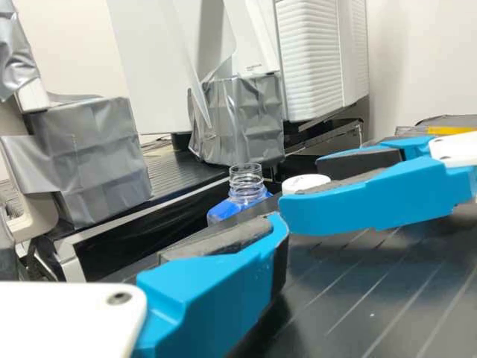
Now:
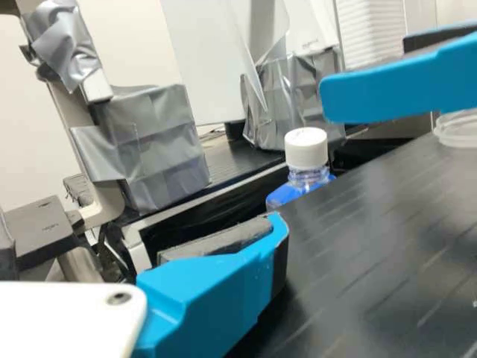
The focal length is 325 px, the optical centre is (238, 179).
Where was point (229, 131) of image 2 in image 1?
[176, 142]
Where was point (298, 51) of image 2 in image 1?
[242, 73]
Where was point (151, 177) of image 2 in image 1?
[89, 190]
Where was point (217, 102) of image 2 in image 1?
[164, 113]
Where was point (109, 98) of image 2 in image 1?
[47, 109]
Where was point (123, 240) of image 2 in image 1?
[55, 254]
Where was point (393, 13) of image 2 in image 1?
[328, 45]
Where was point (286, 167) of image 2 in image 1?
[228, 182]
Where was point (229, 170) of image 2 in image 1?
[173, 182]
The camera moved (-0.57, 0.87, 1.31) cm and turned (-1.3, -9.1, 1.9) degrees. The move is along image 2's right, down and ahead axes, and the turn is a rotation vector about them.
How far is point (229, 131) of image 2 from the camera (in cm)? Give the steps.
Same point in image 1: (176, 142)
Lens distortion: small
With the camera's turn undone = (176, 142) rotated by (1.3, 9.1, -1.9) degrees = (227, 136)
Disparity in y = 136 − 131 = 5 px, too small to triangulate
Estimated depth ≈ 64.6 cm
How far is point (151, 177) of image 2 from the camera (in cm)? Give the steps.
Same point in image 1: (89, 190)
Lens distortion: small
With the camera's turn undone = (89, 190) rotated by (1.3, 9.1, -1.9) degrees = (148, 186)
Disparity in y = 186 − 177 = 9 px, too small to triangulate
Estimated depth ≈ 31.4 cm
